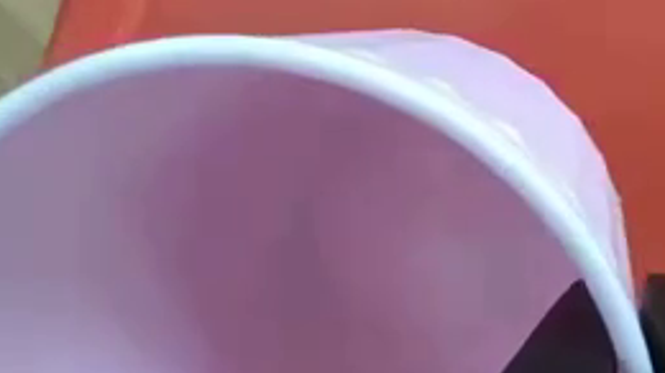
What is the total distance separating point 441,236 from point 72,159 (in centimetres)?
6.9

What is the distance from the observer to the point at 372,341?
0.164m

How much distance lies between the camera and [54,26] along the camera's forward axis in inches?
13.98

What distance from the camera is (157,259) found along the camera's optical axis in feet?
0.478

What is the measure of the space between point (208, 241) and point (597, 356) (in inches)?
3.53

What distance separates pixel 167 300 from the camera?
0.148m

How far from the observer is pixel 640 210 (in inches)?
9.56

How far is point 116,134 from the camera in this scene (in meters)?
0.122

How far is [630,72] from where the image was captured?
9.67 inches

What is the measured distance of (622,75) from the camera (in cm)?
24.7

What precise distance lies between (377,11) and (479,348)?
0.170 m

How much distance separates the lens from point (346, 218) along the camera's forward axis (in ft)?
0.537

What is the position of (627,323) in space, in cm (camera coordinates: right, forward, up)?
(2.9, 7.7, -1.4)

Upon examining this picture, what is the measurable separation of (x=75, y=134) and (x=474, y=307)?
0.078m

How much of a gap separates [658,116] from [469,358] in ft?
0.404

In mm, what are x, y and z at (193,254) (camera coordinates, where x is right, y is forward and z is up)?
(-22, 152, -11)

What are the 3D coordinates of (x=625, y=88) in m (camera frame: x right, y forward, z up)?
(0.091, 0.246, 0.031)
